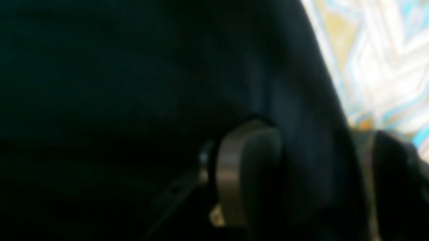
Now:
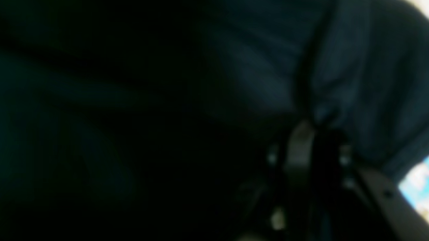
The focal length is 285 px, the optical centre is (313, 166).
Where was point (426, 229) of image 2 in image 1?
on the gripper
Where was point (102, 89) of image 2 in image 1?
out of view
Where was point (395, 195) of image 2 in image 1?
on the gripper
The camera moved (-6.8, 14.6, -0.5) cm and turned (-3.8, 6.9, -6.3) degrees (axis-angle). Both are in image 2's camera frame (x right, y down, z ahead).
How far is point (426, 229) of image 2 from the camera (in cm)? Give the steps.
Same point in image 1: it moves with the camera, so can't triangulate
Estimated depth ≈ 6.9 cm
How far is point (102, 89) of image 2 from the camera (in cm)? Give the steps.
Same point in image 1: out of view, so can't triangulate
Estimated depth ≈ 12.3 cm
